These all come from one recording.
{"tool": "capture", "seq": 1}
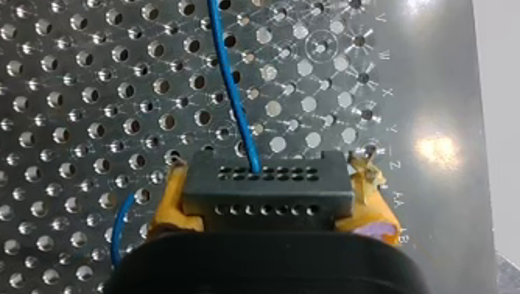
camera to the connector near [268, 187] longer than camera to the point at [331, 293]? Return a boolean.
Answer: true
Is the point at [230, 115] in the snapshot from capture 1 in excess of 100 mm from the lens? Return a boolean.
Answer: true
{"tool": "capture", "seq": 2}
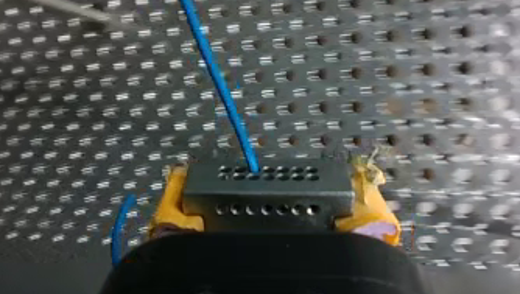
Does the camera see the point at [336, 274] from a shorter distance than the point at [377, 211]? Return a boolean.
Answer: true
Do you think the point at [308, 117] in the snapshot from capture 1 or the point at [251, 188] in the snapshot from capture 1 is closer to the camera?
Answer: Between the point at [308, 117] in the snapshot from capture 1 and the point at [251, 188] in the snapshot from capture 1, the lens is nearest to the point at [251, 188] in the snapshot from capture 1.
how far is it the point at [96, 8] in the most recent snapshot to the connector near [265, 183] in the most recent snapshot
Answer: The distance from the point at [96, 8] in the most recent snapshot to the connector near [265, 183] in the most recent snapshot is 241 mm.
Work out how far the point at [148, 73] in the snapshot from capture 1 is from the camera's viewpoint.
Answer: The range from the camera to the point at [148, 73] in the snapshot from capture 1 is 261 mm.
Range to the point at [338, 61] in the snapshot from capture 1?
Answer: The scene depth at the point at [338, 61] in the snapshot from capture 1 is 256 mm.
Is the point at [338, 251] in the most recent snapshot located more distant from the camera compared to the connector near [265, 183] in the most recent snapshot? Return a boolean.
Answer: false
